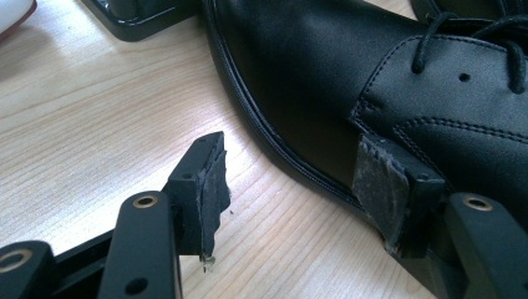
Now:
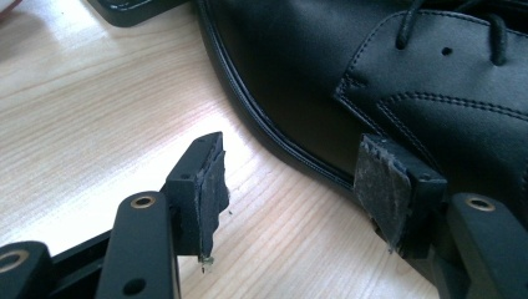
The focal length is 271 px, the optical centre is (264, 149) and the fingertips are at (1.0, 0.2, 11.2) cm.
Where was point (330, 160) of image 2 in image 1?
[341, 179]
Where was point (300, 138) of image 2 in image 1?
[312, 158]
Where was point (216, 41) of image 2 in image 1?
[225, 57]
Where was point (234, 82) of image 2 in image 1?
[244, 100]
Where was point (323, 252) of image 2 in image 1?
[335, 268]
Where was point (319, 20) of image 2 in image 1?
[332, 40]
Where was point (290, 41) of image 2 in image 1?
[303, 61]
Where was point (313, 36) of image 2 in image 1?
[326, 57]
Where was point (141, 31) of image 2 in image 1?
[148, 46]
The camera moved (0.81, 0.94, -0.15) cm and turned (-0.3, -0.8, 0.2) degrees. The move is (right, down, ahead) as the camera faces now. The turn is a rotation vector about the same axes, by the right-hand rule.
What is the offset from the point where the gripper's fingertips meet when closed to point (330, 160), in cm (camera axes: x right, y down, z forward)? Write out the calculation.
Same point in image 1: (341, 179)
Lens distortion: small
Corrected for the turn = (341, 179) rotated by (0.3, 0.8, -0.2) degrees = (345, 177)
Parallax in y = 177 - 160 = 17 px
Pixels from centre = 177 - 149 = 28 px
Depth = (focal length * move down - pixels from centre * move ahead) / parallax = (271 * 0.94 - 28 * (-0.15)) / 17 = (254.74 - (-4.2)) / 17 = 258.94 / 17 = 15.2 cm
Right of the camera = (x - centre x) * depth / focal length = (330 - 264) * 15.2 / 271 = 3.7 cm
Down from the camera = (y - centre y) * depth / focal length = (160 - 149) * 15.2 / 271 = 0.6 cm
Offset = (right, down, depth) - fingertips = (3.7, 0.6, 15.2) - (1.0, 0.2, 11.2) = (2.7, 0.4, 4.0) cm
Would the fingertips close on that exact spot? no
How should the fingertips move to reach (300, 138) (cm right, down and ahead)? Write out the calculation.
Same point in image 1: (312, 158)
Lens distortion: small
Corrected for the turn = (312, 158) rotated by (0.3, 0.8, -0.2) degrees = (316, 156)
Parallax in y = 156 - 138 = 18 px
Pixels from centre = 156 - 149 = 7 px
Depth = (focal length * move down - pixels from centre * move ahead) / parallax = (271 * 0.94 - 7 * (-0.15)) / 18 = (254.74 - (-1.05)) / 18 = 255.79 / 18 = 14.2 cm
Right of the camera = (x - centre x) * depth / focal length = (300 - 264) * 14.2 / 271 = 1.9 cm
Down from the camera = (y - centre y) * depth / focal length = (138 - 149) * 14.2 / 271 = -0.6 cm
Offset = (right, down, depth) - fingertips = (1.9, -0.6, 14.2) - (1.0, 0.2, 11.2) = (0.9, -0.8, 3.0) cm
Would the fingertips close on that exact spot? no
